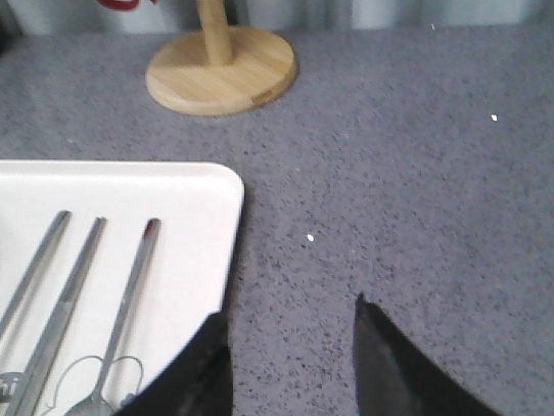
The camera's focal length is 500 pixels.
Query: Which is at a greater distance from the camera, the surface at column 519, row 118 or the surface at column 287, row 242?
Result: the surface at column 519, row 118
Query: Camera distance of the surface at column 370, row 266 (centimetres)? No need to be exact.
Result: 33cm
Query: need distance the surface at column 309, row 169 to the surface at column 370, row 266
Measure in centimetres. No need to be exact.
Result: 11cm
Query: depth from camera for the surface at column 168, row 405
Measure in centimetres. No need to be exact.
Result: 8cm
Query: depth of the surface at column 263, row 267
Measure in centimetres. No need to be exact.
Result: 34cm
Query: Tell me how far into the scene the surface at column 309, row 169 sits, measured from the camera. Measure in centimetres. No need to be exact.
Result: 40cm
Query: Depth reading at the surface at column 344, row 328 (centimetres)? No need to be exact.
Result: 30cm
